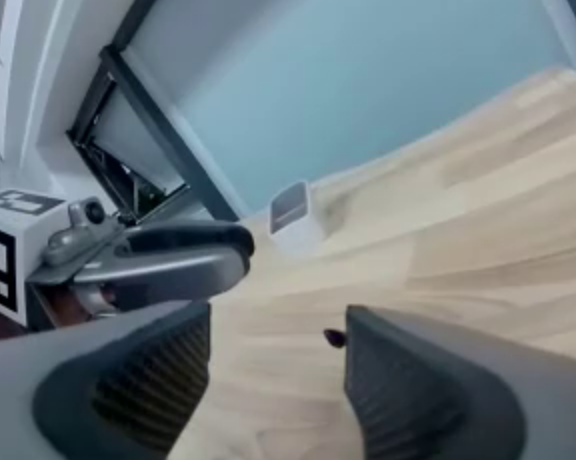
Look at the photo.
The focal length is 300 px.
For this image, determine the depth of the spot at pixel column 431, row 217.
Answer:
40.9 centimeters
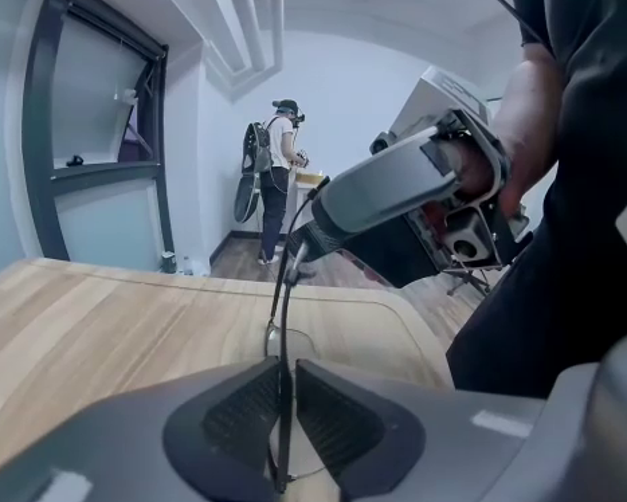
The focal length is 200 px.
For this image, determine the depth of the person located at column 281, row 176.
Answer:
189.2 centimeters
